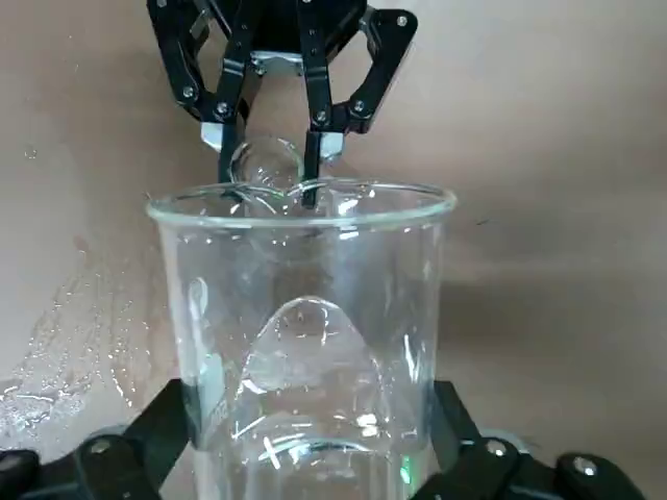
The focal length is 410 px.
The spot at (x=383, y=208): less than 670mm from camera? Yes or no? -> Yes.
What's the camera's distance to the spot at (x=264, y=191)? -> About 227mm.
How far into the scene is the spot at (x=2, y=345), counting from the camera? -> About 339mm.
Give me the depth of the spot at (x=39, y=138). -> About 341mm.
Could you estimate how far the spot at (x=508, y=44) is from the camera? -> About 367mm.
